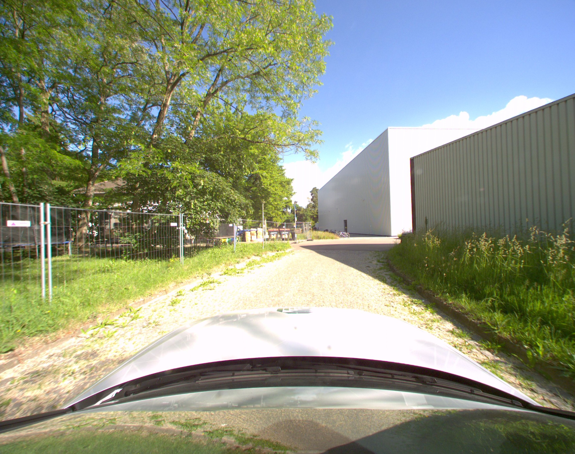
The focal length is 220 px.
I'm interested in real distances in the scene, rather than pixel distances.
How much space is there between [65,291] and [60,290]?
2.28 ft

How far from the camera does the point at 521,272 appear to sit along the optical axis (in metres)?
3.89

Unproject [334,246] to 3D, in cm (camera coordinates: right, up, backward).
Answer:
(320, -154, -1604)

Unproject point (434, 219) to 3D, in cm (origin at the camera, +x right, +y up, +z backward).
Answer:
(785, 34, -1182)

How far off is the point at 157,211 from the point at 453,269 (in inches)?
419

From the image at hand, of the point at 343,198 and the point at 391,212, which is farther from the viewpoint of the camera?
the point at 343,198

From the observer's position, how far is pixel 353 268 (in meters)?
7.79

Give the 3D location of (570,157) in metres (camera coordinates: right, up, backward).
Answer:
(8.17, 1.97, -6.30)

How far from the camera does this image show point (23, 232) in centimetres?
1153

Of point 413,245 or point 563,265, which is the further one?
point 413,245

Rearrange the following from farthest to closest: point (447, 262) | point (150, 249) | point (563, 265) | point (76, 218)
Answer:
point (76, 218) > point (150, 249) > point (447, 262) > point (563, 265)

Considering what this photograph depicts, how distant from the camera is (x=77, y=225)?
1559 cm

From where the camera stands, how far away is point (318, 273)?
7.08 meters

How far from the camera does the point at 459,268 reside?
4778mm

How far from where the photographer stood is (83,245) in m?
14.8

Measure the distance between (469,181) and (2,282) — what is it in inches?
648

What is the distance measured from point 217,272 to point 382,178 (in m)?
28.8

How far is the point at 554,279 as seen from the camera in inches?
132

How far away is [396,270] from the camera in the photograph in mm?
6946

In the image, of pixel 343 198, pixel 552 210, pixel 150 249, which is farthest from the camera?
pixel 343 198

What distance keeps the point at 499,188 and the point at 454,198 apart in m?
2.07

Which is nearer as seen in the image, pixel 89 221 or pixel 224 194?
pixel 224 194

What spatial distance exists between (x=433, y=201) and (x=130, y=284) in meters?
13.7
